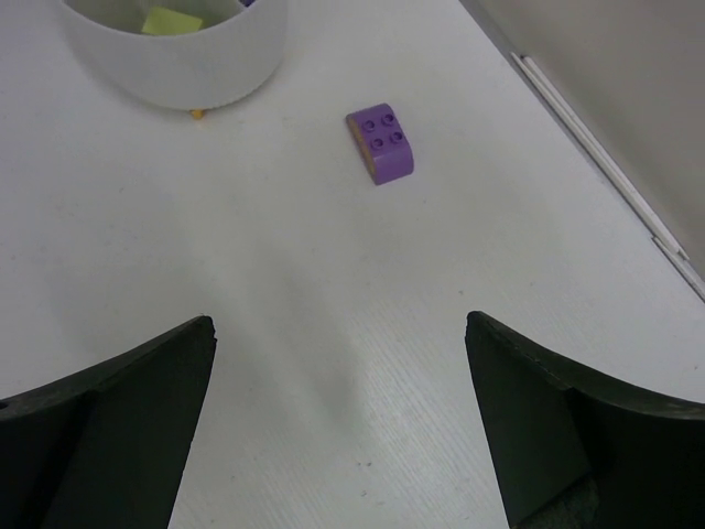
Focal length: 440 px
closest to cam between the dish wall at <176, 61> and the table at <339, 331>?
The dish wall
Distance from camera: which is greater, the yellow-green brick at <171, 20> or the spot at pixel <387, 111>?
The spot at pixel <387, 111>
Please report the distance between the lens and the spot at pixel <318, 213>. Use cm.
33.0 cm
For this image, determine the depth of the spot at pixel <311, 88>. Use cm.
35.4 cm
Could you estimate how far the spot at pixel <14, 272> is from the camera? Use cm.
29.6 cm
